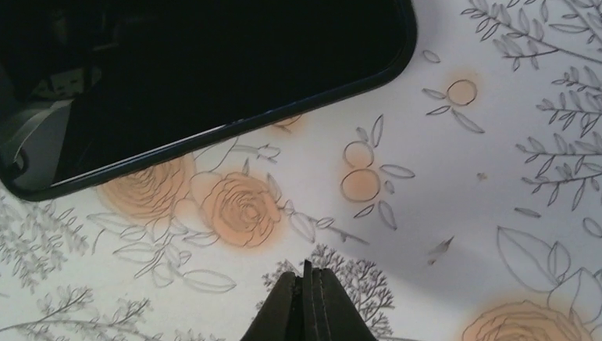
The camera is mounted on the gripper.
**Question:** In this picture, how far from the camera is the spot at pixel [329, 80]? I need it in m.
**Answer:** 0.098 meters

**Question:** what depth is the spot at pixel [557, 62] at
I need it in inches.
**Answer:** 3.8 inches

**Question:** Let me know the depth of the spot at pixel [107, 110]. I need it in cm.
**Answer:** 11.2 centimeters

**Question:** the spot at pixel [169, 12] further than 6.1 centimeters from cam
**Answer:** yes

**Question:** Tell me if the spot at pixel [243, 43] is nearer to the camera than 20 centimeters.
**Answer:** yes

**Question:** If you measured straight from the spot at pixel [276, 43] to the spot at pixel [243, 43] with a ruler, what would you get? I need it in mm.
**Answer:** 10 millimeters

